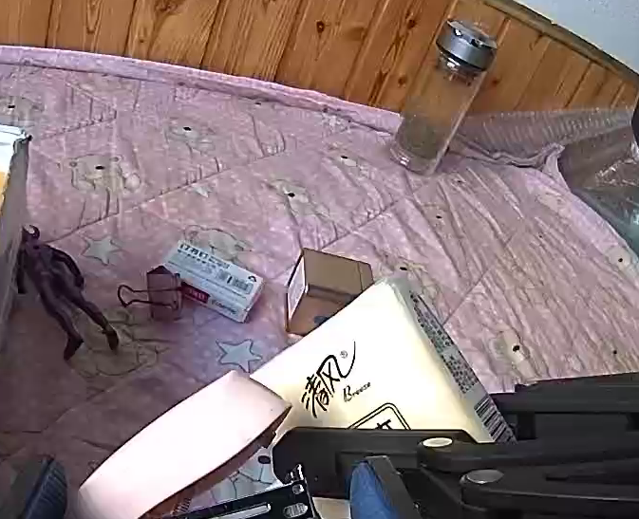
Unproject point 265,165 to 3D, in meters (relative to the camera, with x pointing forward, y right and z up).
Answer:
(0.570, -0.052, 0.093)

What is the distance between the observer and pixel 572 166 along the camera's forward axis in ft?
2.931

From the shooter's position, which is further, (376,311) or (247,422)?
(376,311)

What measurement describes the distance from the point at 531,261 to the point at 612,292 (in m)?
0.149

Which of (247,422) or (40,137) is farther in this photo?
(40,137)

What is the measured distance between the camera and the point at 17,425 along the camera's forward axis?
27.0 cm

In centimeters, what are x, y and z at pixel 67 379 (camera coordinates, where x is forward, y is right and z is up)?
(30.4, -14.2, -6.8)

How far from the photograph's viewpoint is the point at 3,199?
0.722ft

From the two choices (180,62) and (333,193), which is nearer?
(333,193)

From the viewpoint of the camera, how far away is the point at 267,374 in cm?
16.1

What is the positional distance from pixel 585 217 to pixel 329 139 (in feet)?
1.354

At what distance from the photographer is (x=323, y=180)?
59.0 centimetres

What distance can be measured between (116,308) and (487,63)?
49.3 cm

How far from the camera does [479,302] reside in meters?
0.535

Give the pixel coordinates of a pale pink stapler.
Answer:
(197, 507)

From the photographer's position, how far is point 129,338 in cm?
34.8

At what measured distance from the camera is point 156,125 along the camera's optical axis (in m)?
0.555

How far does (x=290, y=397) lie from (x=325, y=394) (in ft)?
0.035
